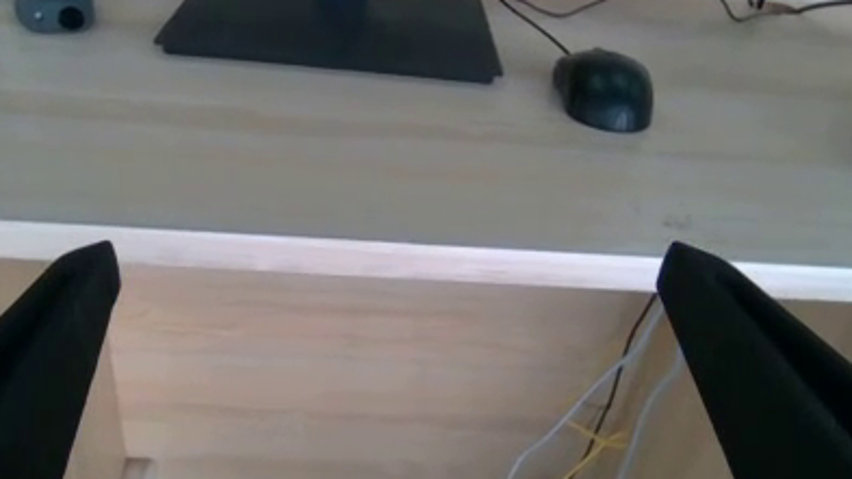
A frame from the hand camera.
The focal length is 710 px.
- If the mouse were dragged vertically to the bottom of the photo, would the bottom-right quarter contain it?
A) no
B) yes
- B)
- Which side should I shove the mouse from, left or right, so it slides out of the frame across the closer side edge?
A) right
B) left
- B)
